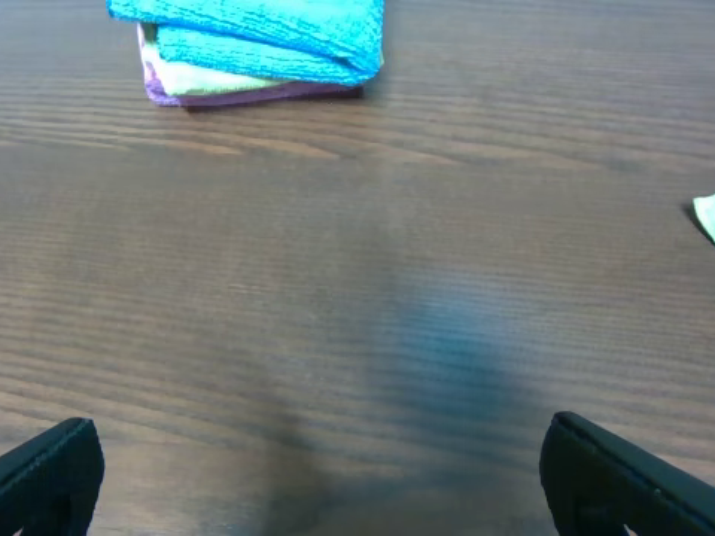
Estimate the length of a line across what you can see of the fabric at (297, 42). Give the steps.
Real size ≈ 13.3 cm
Edge pixels: (157, 42), (380, 42)
Apparent size = 380 − 157 = 223 px
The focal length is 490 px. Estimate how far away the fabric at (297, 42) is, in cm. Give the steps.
Depth = focal length × real size / apparent size = 490 × 13.3 / 223 = 29.2 cm
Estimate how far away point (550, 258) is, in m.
0.247
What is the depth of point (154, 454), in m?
0.197
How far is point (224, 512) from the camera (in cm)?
18.3
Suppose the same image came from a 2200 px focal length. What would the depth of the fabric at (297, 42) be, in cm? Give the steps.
Depth = focal length × real size / apparent size = 2200 × 13.3 / 223 = 131.2 cm
